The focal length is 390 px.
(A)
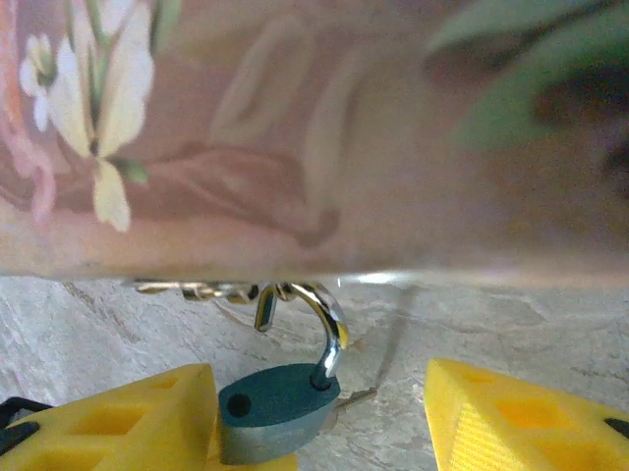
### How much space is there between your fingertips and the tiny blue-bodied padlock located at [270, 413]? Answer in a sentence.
The distance from the fingertips to the tiny blue-bodied padlock located at [270, 413] is 0.6 inches.

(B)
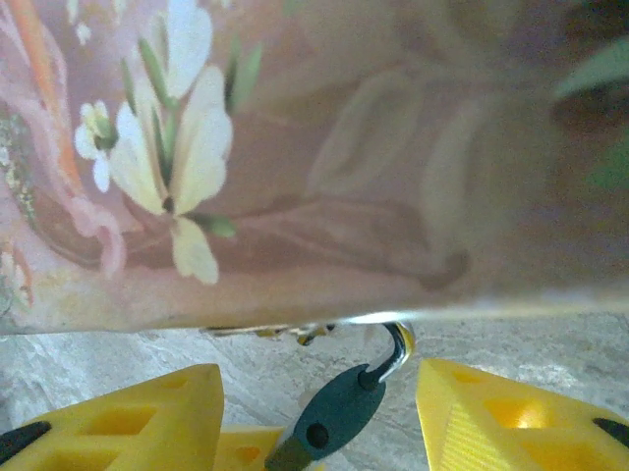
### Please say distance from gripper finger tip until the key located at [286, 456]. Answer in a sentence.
The gap between the jaw tips and the key located at [286, 456] is about 0.9 inches.

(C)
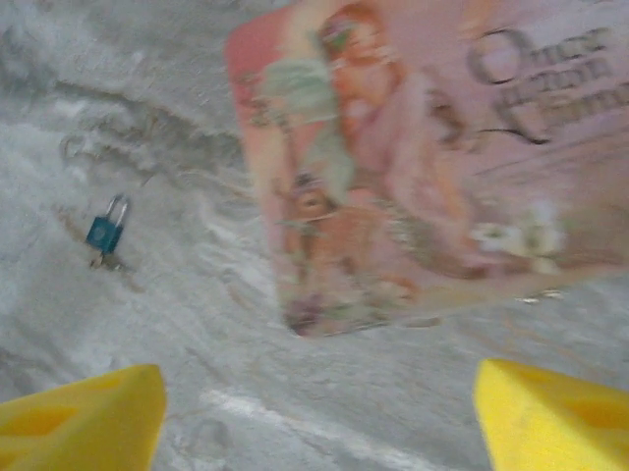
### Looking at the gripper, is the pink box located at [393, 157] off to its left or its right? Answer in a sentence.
Relative to the end effector, the pink box located at [393, 157] falls on the right.

